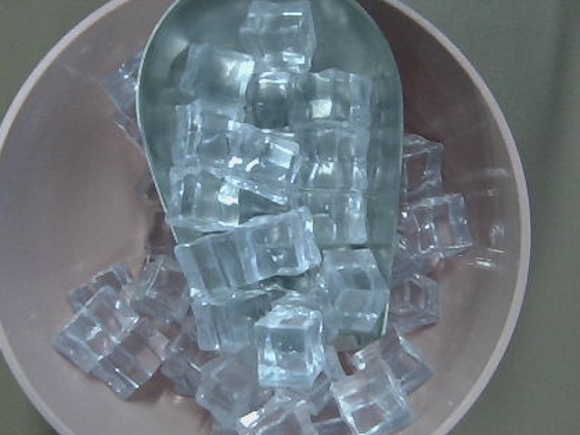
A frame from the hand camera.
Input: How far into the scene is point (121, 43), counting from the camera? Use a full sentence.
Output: Point (121, 43) sits 0.259m from the camera.
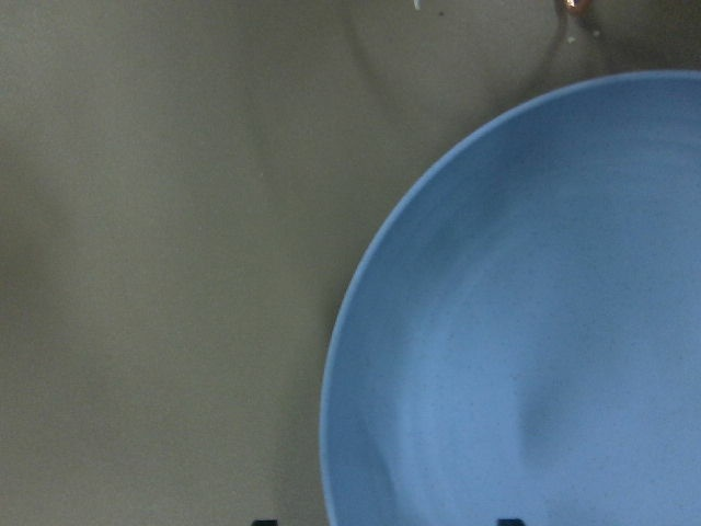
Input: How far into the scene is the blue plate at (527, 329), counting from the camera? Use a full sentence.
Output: The blue plate at (527, 329) sits 0.181m from the camera.
